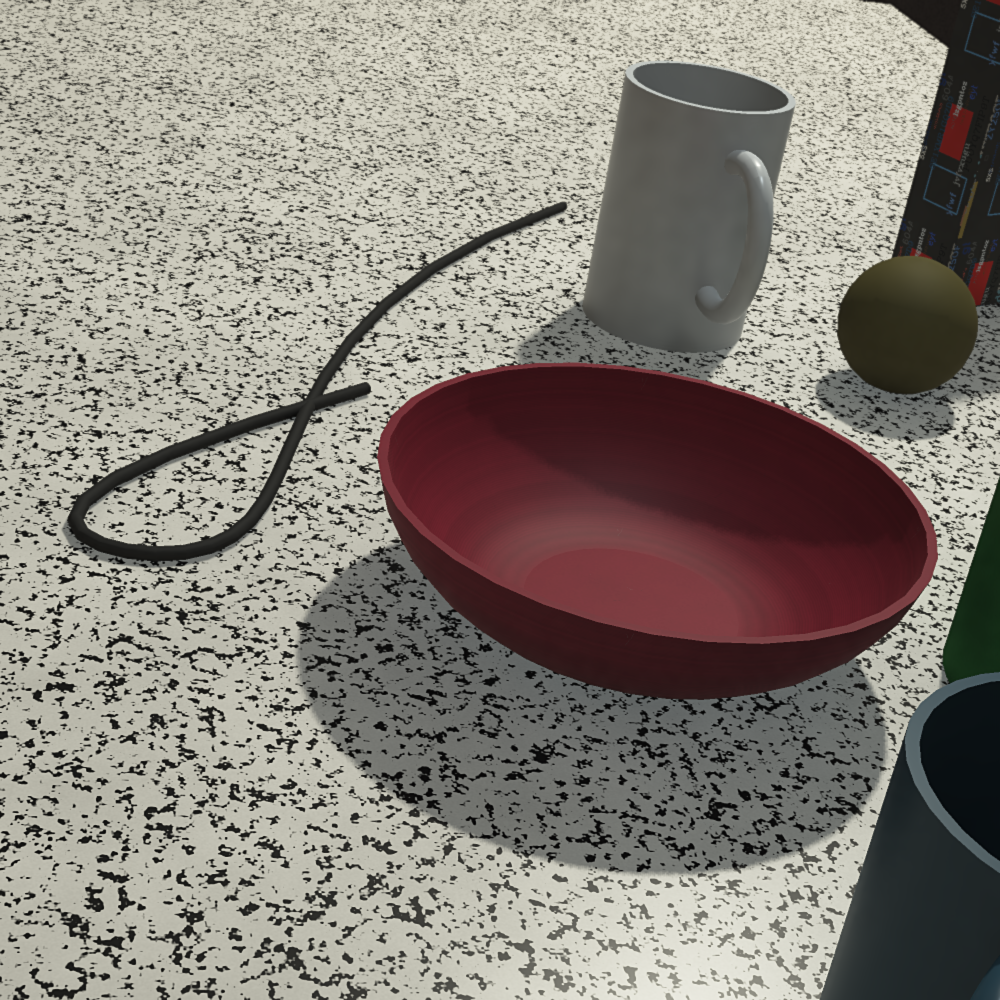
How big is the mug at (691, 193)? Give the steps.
Real size ~ 12.5 cm
Opposite edges: (662, 349), (715, 66)
Apparent size = sqrt((715 - 662)**2 + (349 - 66)**2) = 288 px
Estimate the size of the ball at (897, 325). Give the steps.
Real size ~ 5.5 cm
Opposite edges: (837, 325), (977, 325)
Apparent size = 977 - 837 = 140 px
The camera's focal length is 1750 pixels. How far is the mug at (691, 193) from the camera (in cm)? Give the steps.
Distance from the camera = focal length * real size / apparent size = 1750 * 12.5 / 288 = 76.0 cm
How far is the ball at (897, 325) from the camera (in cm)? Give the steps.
Distance from the camera = focal length * real size / apparent size = 1750 * 5.5 / 140 = 68.8 cm
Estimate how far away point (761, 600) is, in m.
0.554
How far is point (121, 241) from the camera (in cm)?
74.8
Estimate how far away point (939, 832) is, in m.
0.336
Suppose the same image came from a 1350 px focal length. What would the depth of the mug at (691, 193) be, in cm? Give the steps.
Distance from the camera = focal length * real size / apparent size = 1350 * 12.5 / 288 = 58.6 cm
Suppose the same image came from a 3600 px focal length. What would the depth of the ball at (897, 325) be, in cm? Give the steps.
Distance from the camera = focal length * real size / apparent size = 3600 * 5.5 / 140 = 141.4 cm
